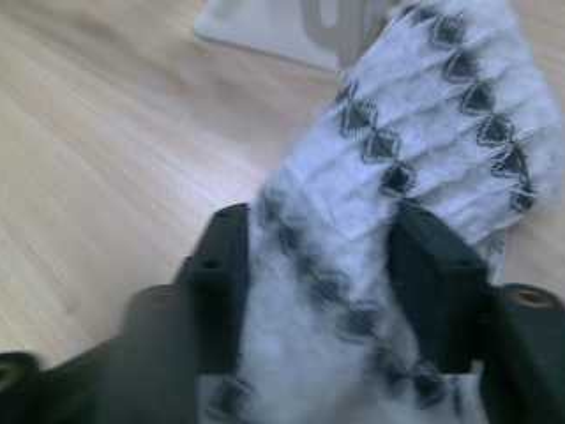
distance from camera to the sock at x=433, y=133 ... 10 centimeters.
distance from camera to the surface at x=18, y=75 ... 19 centimeters.
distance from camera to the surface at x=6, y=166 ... 16 centimeters.
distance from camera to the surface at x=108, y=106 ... 17 centimeters.
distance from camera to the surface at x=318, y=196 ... 10 centimeters.
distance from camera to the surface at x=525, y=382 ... 5 centimeters.
